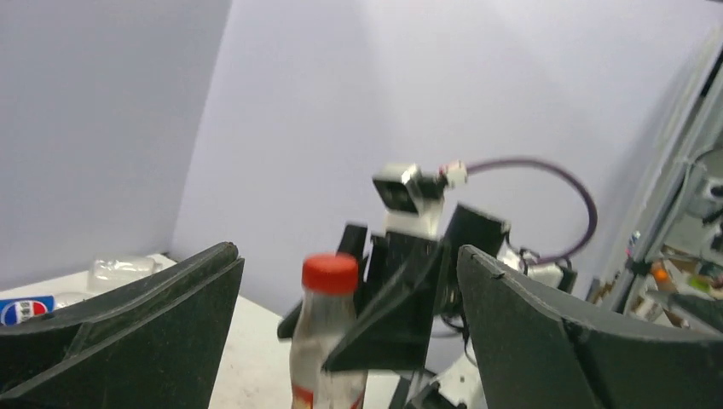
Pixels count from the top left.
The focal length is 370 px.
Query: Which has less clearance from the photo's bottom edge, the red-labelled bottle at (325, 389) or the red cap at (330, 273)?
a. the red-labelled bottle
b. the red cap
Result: a
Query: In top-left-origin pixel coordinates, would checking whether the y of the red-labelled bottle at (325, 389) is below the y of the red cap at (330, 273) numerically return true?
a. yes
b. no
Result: b
